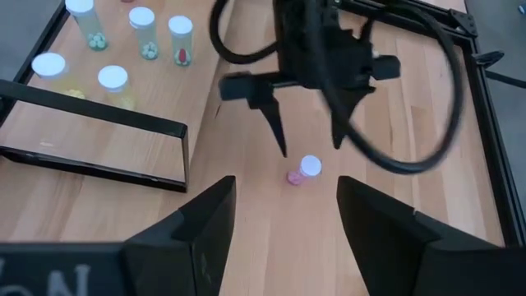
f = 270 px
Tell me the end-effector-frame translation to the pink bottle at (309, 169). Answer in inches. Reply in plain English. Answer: The hand-frame displacement from the fingertips to the pink bottle at (309, 169) is 1.8 inches right, 3.3 inches down and 7.8 inches forward.
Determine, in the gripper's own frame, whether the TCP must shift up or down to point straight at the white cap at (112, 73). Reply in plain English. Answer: In the end effector's frame, pointing straight at the white cap at (112, 73) requires the gripper to move up.
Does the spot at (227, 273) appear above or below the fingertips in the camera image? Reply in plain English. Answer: The spot at (227, 273) appears below the fingertips in the camera image.
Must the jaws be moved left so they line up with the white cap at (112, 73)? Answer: Yes
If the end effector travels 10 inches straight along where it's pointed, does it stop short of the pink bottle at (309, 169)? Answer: No
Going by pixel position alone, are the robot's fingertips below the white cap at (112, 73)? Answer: Yes.
